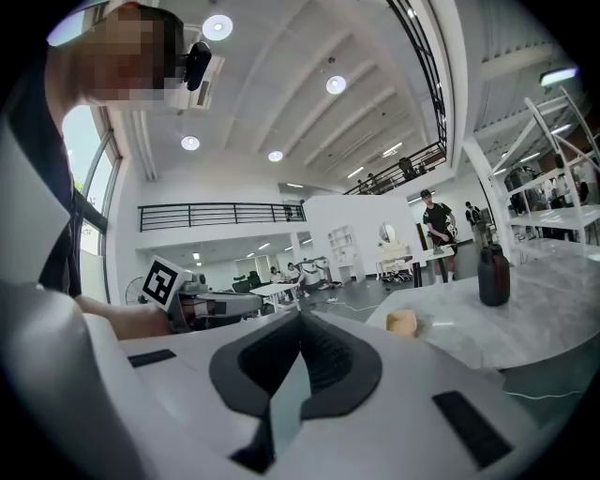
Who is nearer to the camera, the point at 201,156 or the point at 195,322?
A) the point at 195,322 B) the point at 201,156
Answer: A)
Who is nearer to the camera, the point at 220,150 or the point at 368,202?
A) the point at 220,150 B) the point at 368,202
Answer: B)
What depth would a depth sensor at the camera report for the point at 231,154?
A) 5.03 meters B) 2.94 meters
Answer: A)
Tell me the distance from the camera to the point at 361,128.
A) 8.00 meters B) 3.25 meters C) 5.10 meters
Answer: C)
